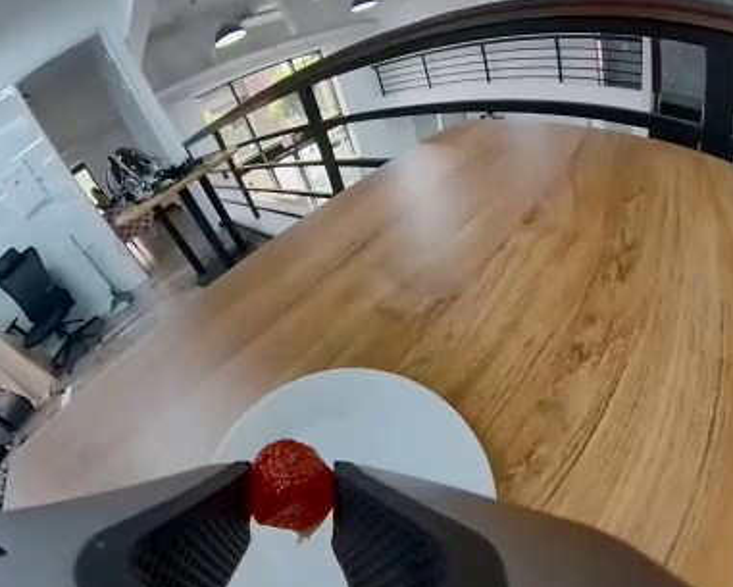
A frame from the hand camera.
viewer distance to the white plate near column 397, row 420 (mm): 152
the white plate near column 397, row 420 to the red strawberry near column 289, row 485 straight line (mm): 88
proximity winner the red strawberry near column 289, row 485 vs the point at column 47, row 172: red strawberry near column 289, row 485
depth at the point at column 547, row 351 (mm): 172
